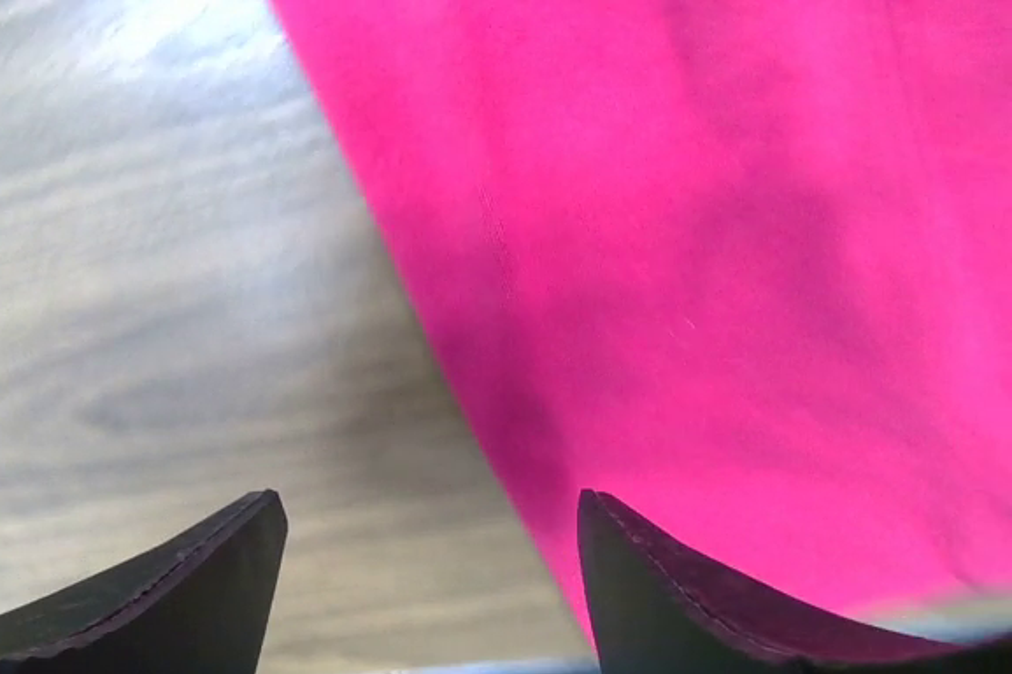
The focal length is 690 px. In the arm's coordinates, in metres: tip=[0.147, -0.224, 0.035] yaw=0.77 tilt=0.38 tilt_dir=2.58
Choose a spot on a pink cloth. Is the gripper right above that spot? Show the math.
Pink cloth: at (698, 236)
Where the gripper would land: (440, 451)
Gap right in the picture ≈ 0.051 m
Gap up in the picture ≈ 0.056 m
Picture right, in the arm's axes = (cos(yaw), sin(yaw)) = (cos(0.77), sin(0.77)) = (0.718, 0.696)
Picture up, in the arm's axes = (-sin(yaw), cos(yaw)) = (-0.696, 0.718)
Move = gap right · picture right + gap up · picture up = 0.051 · (0.718, 0.696) + 0.056 · (-0.696, 0.718) = (-0.002, 0.076) m
Target = tip + move = (0.147, -0.224) + (-0.002, 0.076) = (0.145, -0.148) m
Length of the move = √((-0.002)² + 0.076²) = 0.076 m
Lined up (within 0.02 m)? 0.076 ≥ 0.02, so no
